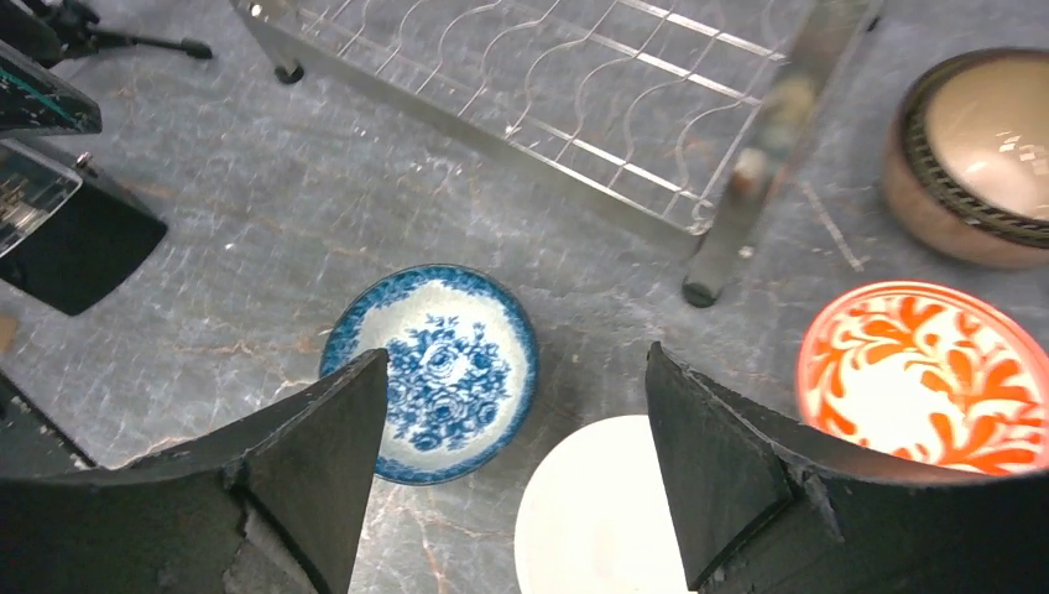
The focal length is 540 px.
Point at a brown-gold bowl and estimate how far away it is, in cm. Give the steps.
Position in the image: (966, 151)
Opposite edges: (965, 55), (965, 259)
Size in the image = 259 - 55 = 204 px
Actual size ≈ 11.7 cm
Depth = focal length · actual size / size in the image = 540 · 11.7 / 204 = 31.0 cm
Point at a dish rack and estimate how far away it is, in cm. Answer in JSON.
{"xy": [603, 92], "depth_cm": 40.7}
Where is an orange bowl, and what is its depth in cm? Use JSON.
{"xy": [923, 370], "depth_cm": 28.6}
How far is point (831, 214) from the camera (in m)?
0.348
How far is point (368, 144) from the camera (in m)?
0.414
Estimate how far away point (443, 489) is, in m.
0.312
